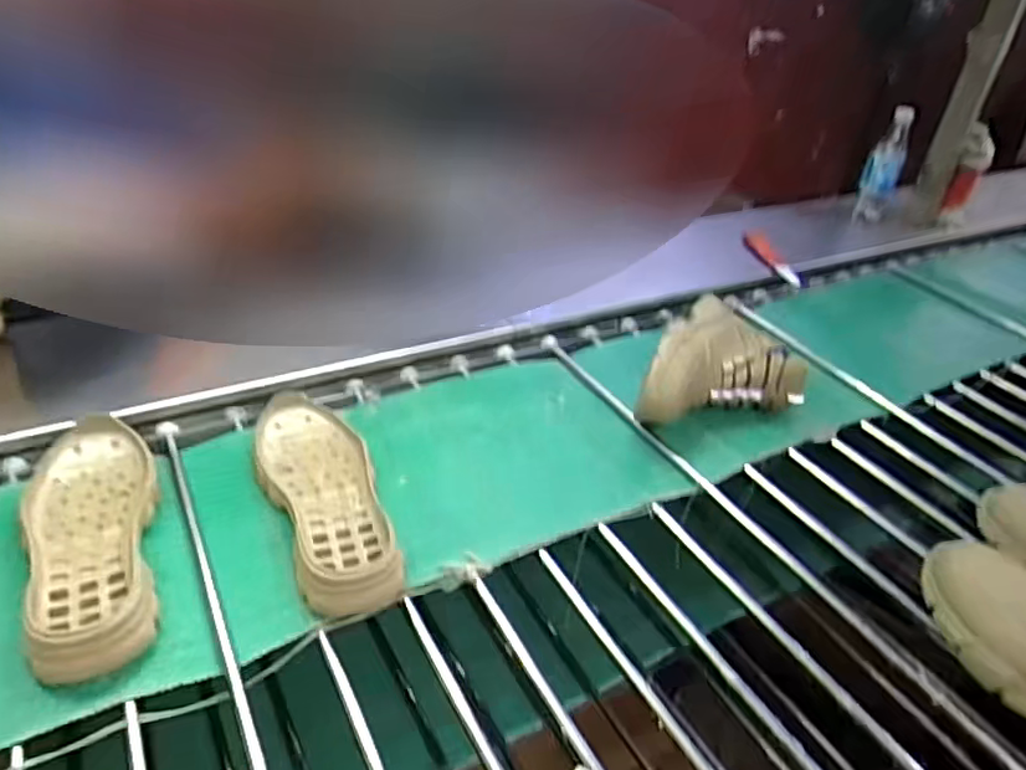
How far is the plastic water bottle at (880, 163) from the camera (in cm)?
137.5
